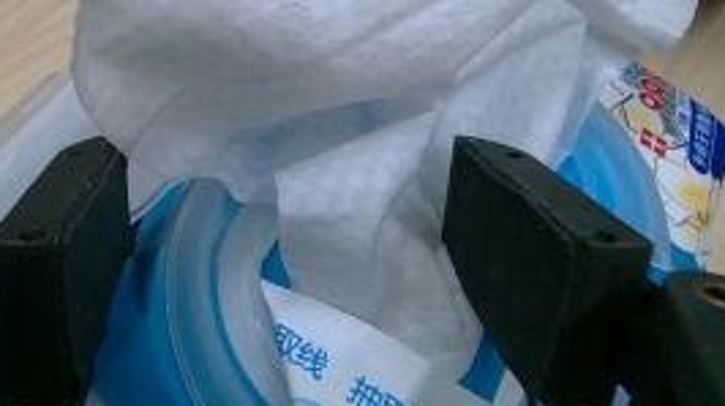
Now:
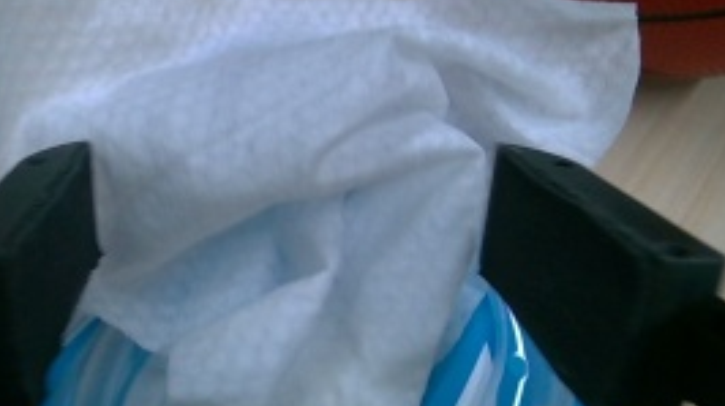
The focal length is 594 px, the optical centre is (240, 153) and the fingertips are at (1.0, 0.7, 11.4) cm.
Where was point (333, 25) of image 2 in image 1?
out of view
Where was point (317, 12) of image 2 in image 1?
out of view
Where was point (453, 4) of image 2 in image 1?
out of view
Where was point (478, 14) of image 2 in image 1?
out of view
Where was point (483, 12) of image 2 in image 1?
out of view
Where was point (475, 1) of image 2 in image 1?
out of view
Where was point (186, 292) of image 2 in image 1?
[273, 148]
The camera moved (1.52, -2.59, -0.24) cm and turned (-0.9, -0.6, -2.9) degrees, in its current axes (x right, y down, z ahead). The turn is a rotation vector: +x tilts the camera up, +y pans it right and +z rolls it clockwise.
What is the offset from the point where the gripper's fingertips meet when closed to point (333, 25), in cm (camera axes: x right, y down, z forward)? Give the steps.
In image 1: out of view, so can't triangulate
Depth by eye ≈ 10.8 cm
Right of the camera = (x - centre x) · depth / focal length = (333 - 240) · 10.8 / 594 = 1.7 cm
Down from the camera = (y - centre y) · depth / focal length = (25 - 153) · 10.8 / 594 = -2.3 cm
Offset = (right, down, depth) - fingertips = (1.7, -2.3, 10.8) - (1.0, 0.7, 11.4) = (0.7, -3.0, -0.6) cm
Between the fingers? no
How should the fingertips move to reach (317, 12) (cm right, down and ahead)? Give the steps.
In image 1: out of view, so can't triangulate
Depth by eye ≈ 11.0 cm
Right of the camera = (x - centre x) · depth / focal length = (317 - 240) · 11.0 / 594 = 1.4 cm
Down from the camera = (y - centre y) · depth / focal length = (12 - 153) · 11.0 / 594 = -2.6 cm
Offset = (right, down, depth) - fingertips = (1.4, -2.6, 11.0) - (1.0, 0.7, 11.4) = (0.4, -3.3, -0.4) cm
Between the fingers? no
